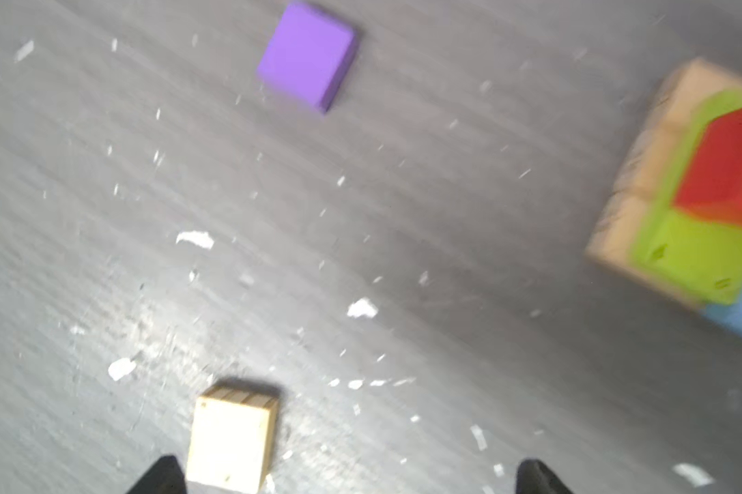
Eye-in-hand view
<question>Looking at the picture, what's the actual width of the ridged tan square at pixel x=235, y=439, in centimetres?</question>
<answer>The true width of the ridged tan square at pixel x=235, y=439 is 3.2 cm.</answer>
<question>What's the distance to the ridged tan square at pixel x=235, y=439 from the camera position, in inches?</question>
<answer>Along the camera's viewing axis, the ridged tan square at pixel x=235, y=439 is 6.9 in out.</answer>
